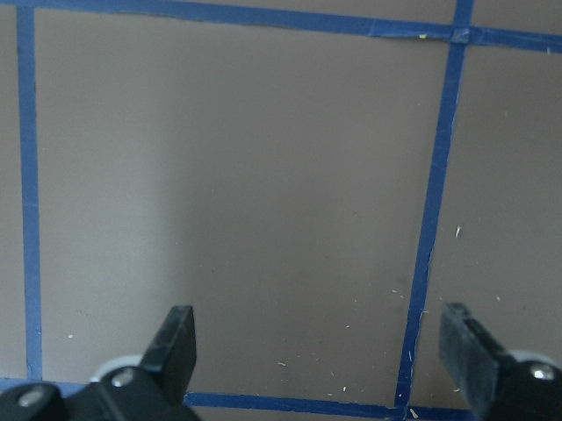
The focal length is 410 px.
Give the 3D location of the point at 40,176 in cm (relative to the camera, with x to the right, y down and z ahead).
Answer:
(-14.7, -2.0, 24.3)

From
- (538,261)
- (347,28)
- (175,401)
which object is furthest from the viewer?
(538,261)

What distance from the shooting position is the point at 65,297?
25.6 centimetres

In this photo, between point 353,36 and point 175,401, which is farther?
point 353,36

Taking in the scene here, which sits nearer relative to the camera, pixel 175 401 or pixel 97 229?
pixel 175 401

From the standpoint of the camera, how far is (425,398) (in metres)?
0.268

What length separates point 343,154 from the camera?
24.1 cm

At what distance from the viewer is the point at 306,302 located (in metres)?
0.257

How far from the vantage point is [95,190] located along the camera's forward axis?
24.5 centimetres

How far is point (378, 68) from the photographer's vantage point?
233 mm

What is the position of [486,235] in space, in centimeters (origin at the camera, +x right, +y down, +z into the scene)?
(12.1, 1.6, 25.0)

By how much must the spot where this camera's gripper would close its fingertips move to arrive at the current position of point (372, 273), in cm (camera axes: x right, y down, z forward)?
(4.1, 0.1, 9.5)

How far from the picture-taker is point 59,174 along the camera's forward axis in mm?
243

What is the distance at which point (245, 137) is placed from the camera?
240 mm

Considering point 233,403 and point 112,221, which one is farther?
point 233,403

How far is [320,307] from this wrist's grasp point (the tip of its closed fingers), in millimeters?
101

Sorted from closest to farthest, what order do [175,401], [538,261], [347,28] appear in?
[175,401] → [347,28] → [538,261]

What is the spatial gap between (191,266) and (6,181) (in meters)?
0.121

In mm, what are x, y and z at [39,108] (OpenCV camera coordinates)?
(-144, -59, 236)

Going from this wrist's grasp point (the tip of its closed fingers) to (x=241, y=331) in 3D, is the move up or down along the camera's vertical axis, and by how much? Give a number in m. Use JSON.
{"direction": "down", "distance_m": 0.039}

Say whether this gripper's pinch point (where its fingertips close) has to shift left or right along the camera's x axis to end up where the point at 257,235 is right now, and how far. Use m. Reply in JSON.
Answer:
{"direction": "left", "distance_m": 0.030}

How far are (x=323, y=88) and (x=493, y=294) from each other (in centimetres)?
16.5

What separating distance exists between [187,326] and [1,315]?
0.648 feet

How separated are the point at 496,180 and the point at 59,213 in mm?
263

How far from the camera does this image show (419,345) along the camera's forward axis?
0.262 metres

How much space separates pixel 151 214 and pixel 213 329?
0.082 meters

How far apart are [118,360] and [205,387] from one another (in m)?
0.058
